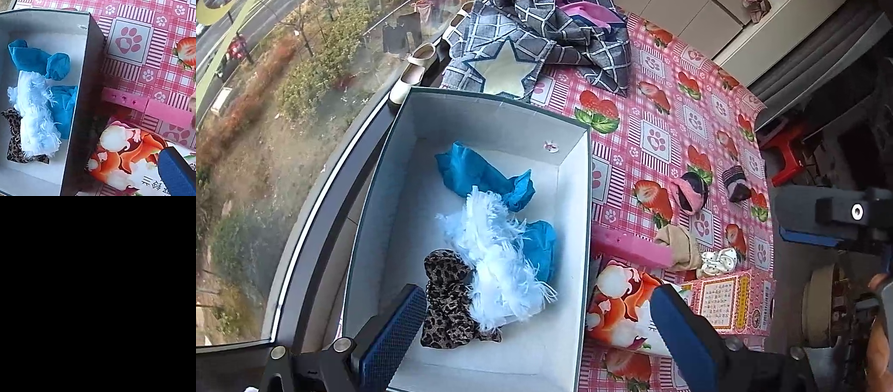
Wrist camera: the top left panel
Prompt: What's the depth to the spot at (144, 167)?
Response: 0.278 metres

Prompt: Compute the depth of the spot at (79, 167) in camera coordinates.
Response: 0.328 metres

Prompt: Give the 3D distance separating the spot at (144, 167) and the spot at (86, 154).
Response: 0.111 metres

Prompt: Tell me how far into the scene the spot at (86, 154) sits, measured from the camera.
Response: 0.353 metres

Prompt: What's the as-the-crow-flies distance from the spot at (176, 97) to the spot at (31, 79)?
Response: 0.230 metres

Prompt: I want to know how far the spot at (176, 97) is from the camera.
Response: 0.334 metres

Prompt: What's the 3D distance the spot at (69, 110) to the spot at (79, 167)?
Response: 0.092 metres

